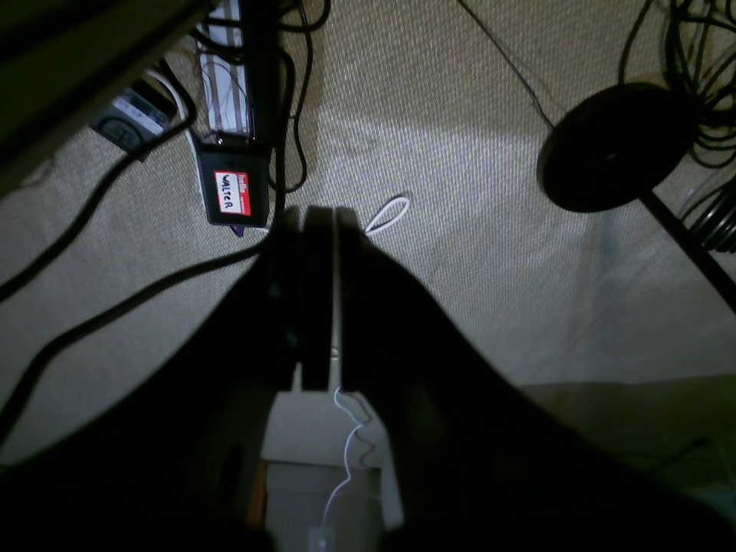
<question>From this vantage point, how far off is the point at [22, 212]? Answer in inches. Round it. Tell me briefly.</question>
<answer>The camera depth at the point at [22, 212] is 27 inches.</answer>
<question>At which pixel can you see a labelled black box, and how far away, in inches?</question>
<answer>[233, 192], 25 inches</answer>
